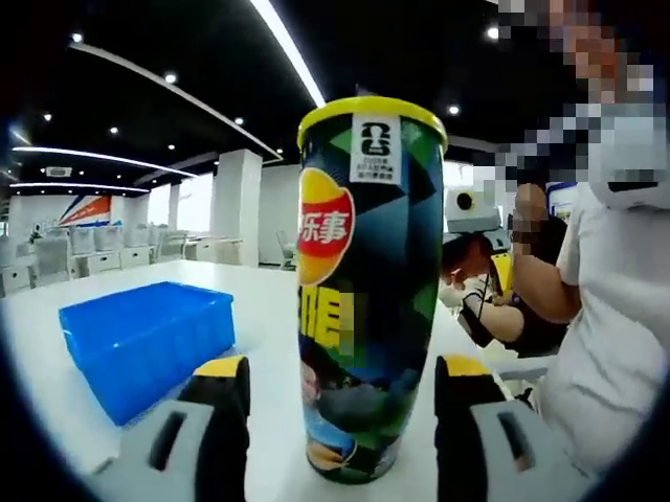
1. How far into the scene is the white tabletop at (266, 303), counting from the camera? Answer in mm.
451 mm
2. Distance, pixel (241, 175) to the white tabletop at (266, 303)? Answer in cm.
411.7 cm
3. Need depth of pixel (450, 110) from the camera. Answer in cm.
245.6 cm
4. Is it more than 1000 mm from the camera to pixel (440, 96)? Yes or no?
Yes
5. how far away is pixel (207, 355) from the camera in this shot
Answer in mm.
203 mm
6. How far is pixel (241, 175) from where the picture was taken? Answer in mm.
3766 mm
